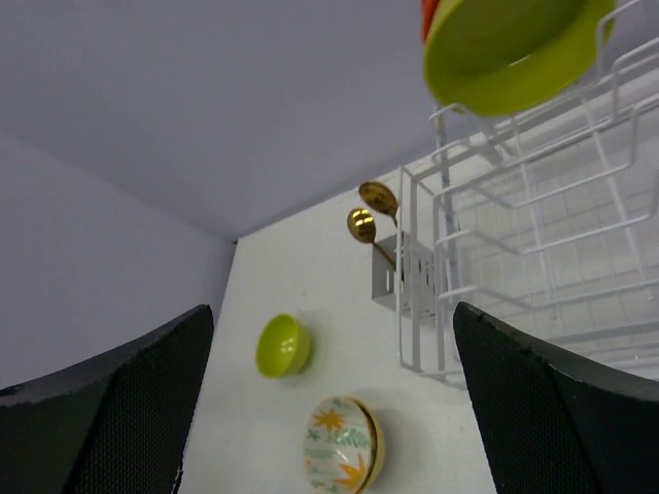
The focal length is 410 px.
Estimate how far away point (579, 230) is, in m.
0.467
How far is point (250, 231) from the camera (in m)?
1.081
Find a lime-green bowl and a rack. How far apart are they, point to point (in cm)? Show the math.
Lime-green bowl: pixel (284, 342), depth ≈ 71.6 cm
Rack: pixel (539, 231), depth ≈ 49.8 cm
Difference in the image plane ≈ 38.9 cm
Depth difference = 71.6 - 49.8 = 21.8 cm
Total distance = √(difference in the image plane² + depth difference²) = √(38.9² + 21.8²) = 44.6 cm
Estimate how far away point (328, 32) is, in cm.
54.7
